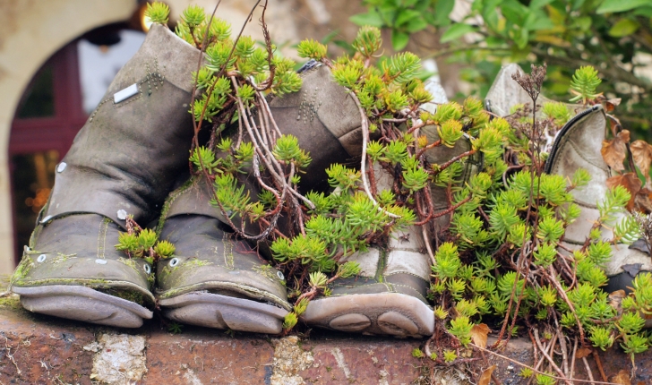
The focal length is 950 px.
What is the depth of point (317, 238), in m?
0.763
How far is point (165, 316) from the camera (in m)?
0.763
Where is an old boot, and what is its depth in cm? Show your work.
Location: (113, 192)
Edge pixels: (62, 315), (175, 36)
Size in the image = sqrt((175 - 62)**2 + (315 - 36)**2) = 301 px
Actual size ~ 25.7 cm
Depth = focal length * actual size / size in the image = 950 * 25.7 / 301 = 81.1 cm
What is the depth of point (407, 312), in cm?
73.4
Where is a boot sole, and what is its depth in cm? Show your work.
Location: (81, 304)
Edge pixels: (12, 290), (151, 315)
Size in the image = sqrt((151 - 12)**2 + (315 - 290)**2) = 141 px
Actual size ~ 10.7 cm
Depth = focal length * actual size / size in the image = 950 * 10.7 / 141 = 72.1 cm
